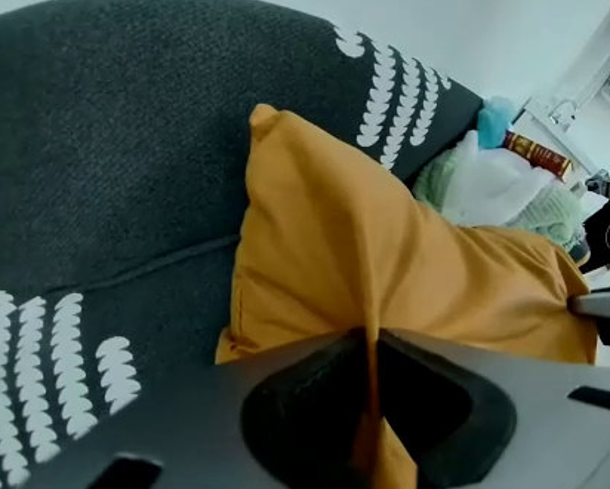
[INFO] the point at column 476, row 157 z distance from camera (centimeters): 40
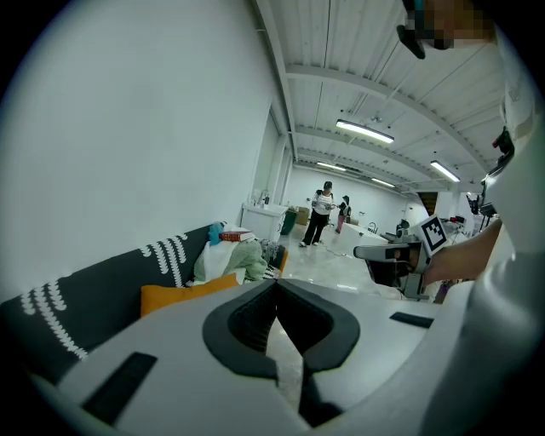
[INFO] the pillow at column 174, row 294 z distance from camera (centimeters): 44
